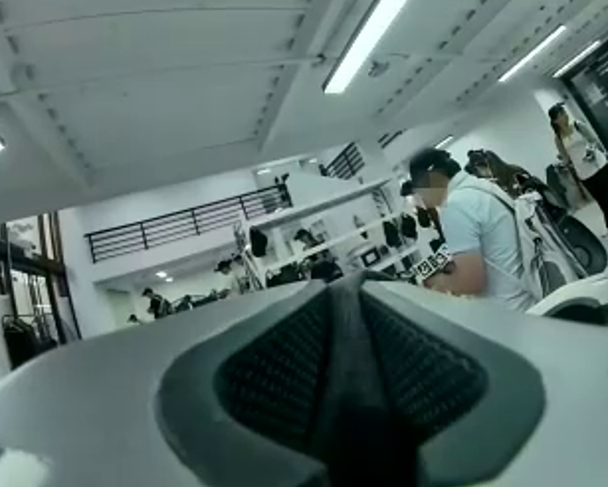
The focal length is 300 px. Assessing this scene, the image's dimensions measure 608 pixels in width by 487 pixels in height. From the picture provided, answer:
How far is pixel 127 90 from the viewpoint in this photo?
1.932m

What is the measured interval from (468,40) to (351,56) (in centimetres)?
188.0

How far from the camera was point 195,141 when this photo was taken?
3096 millimetres

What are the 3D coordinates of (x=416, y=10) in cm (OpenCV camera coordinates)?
(100.7, -205.8, 201.0)

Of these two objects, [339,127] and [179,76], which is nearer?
[179,76]

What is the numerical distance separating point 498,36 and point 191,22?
13.050 ft

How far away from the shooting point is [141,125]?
245.8 cm

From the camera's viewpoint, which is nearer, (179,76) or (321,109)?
(179,76)

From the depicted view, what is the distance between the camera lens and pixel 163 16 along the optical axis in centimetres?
139.8

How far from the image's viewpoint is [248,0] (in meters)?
1.480

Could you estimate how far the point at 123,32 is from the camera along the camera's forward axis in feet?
4.599

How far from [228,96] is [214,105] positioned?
0.179 metres

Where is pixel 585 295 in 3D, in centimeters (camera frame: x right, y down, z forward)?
(19.5, 5.4, 17.0)

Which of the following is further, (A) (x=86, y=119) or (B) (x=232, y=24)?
(A) (x=86, y=119)

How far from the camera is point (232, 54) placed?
6.427 feet

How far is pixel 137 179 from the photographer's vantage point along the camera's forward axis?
313.4cm

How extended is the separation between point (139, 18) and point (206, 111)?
1287 mm
